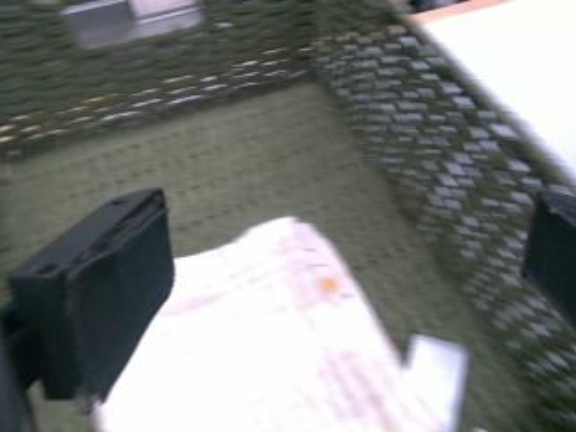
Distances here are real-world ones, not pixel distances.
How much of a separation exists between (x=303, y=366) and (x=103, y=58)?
23.8 cm

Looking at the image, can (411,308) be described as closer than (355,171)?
Yes

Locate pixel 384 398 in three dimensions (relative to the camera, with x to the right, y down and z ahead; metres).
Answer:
(0.049, 0.093, 0.194)

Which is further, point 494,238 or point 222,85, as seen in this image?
point 222,85

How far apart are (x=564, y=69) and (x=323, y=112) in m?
0.25

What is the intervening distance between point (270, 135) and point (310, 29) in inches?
3.59

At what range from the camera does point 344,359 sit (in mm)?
202

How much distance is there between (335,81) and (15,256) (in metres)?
0.25

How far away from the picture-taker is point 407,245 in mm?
255

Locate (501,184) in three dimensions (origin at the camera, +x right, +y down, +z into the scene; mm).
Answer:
(102, -15, 178)

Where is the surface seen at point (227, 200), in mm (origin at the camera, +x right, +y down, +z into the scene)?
(-41, -11, 278)

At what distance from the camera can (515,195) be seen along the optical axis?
0.566 feet

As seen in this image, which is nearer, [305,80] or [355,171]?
[355,171]

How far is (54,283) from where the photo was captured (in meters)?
0.06

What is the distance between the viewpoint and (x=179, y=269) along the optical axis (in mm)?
227

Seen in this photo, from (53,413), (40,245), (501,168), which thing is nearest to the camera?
(501,168)

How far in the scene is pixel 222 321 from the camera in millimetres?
214

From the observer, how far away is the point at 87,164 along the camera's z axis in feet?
0.97

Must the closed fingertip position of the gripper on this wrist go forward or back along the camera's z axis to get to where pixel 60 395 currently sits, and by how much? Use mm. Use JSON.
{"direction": "back", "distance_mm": 42}

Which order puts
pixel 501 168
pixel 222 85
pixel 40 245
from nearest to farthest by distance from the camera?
pixel 501 168 → pixel 40 245 → pixel 222 85

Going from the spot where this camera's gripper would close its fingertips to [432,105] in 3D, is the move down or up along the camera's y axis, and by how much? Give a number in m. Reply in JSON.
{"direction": "up", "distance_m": 0.063}

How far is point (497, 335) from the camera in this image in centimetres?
21.5

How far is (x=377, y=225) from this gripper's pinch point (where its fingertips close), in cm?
15.9

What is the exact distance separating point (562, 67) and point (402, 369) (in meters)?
0.35

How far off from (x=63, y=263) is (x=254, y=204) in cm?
21.0

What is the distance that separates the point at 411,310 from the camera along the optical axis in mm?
231

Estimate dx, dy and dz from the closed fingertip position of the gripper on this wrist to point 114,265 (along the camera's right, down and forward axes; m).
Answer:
(-0.052, 0.007, -0.035)
